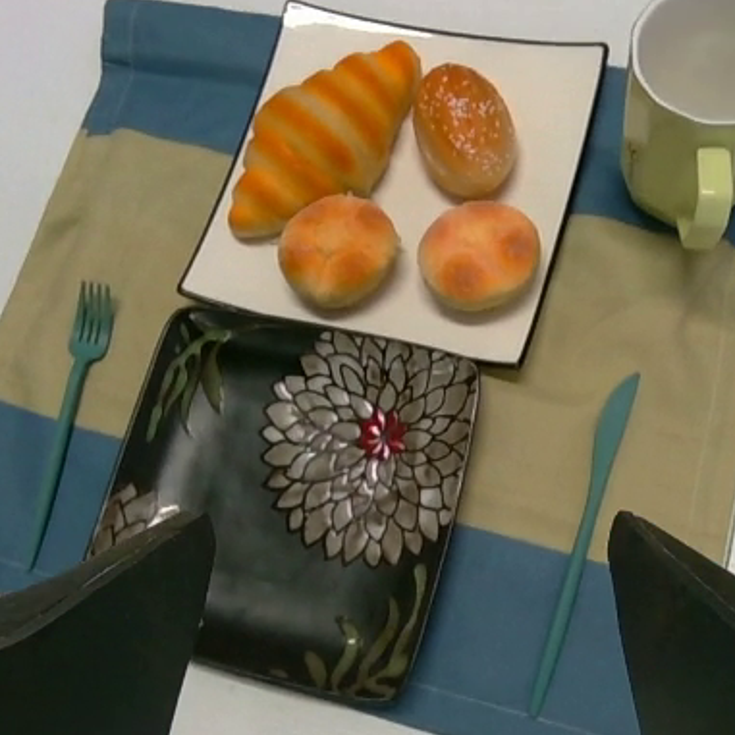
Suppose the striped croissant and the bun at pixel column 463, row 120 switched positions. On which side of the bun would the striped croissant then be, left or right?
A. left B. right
B.
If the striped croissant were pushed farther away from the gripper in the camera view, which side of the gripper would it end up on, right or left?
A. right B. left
B.
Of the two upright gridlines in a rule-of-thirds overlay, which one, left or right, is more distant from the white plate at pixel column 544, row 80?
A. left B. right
A.
